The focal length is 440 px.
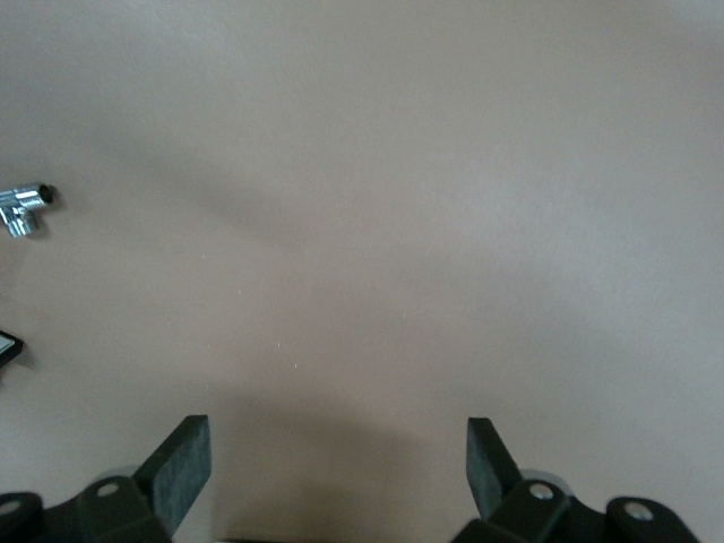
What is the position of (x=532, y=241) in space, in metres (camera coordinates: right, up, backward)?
(0.146, 0.031, -0.384)

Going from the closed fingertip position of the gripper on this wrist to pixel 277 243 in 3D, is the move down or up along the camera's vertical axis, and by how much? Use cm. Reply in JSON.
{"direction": "up", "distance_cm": 9.0}

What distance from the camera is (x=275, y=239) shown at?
0.372 meters

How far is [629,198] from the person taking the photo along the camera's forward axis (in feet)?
1.238

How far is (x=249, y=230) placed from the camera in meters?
0.368

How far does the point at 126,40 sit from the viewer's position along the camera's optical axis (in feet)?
1.059

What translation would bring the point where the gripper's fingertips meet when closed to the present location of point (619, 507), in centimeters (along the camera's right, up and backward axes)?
(6.8, 1.0, 6.6)

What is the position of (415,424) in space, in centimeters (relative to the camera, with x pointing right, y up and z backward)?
(5.0, -14.7, -43.2)

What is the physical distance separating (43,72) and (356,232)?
265 millimetres

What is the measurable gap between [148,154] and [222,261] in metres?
0.102

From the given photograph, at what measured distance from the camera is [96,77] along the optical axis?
329mm

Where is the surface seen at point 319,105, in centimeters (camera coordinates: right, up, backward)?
(-3.6, 13.4, -34.3)

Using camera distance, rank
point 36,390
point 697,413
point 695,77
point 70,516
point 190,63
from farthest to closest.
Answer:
point 697,413, point 36,390, point 695,77, point 190,63, point 70,516

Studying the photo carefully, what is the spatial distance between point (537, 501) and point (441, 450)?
36.6 centimetres

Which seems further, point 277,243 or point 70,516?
point 277,243

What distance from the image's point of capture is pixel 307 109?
13.50 inches

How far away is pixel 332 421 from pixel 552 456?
0.233 metres

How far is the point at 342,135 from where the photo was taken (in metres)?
0.350

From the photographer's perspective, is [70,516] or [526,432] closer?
[70,516]

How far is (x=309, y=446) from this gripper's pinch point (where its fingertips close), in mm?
293

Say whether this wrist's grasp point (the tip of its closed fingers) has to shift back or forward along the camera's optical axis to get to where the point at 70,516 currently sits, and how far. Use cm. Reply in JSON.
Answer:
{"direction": "back", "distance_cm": 6.3}

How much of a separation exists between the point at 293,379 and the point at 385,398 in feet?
0.294

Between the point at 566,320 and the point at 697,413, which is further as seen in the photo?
the point at 697,413

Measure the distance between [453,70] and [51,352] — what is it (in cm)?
42.2

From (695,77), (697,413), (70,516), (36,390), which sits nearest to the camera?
(70,516)

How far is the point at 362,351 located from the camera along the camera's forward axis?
1.331 feet

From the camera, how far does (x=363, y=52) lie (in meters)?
0.333
